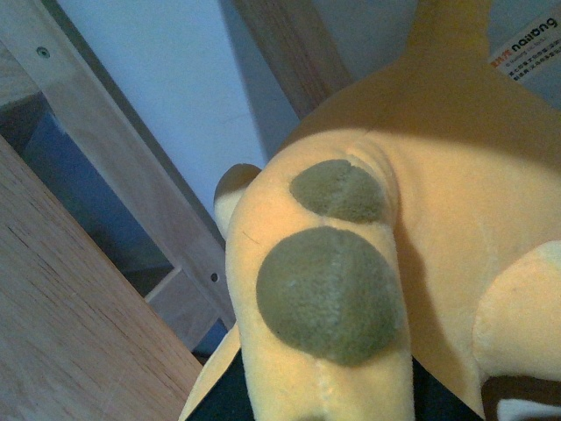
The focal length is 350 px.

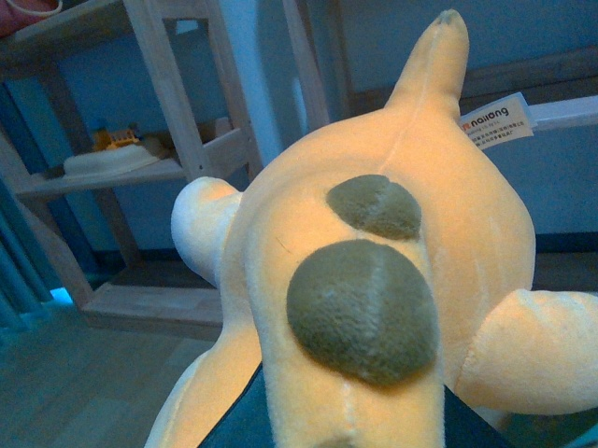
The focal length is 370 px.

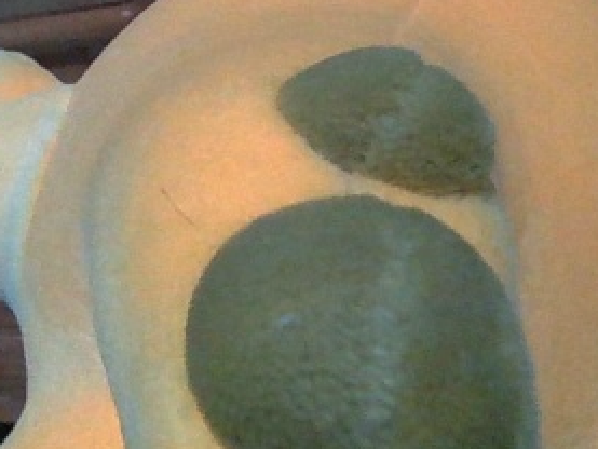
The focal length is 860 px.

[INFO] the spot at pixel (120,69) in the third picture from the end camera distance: 0.40 m
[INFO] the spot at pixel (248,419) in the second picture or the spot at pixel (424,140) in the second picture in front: the spot at pixel (248,419) in the second picture
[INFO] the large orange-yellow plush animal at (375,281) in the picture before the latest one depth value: 0.06 m
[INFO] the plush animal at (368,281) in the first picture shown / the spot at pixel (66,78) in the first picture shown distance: 0.43 m
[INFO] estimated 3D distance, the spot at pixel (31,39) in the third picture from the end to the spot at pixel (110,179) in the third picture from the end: 0.16 m
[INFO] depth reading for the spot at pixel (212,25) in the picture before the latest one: 0.82 m
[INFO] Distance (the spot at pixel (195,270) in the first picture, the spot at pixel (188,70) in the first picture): 0.24 m
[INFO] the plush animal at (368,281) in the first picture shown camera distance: 0.06 m
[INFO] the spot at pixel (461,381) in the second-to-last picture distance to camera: 0.12 m
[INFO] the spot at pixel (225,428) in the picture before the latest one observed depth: 0.06 m
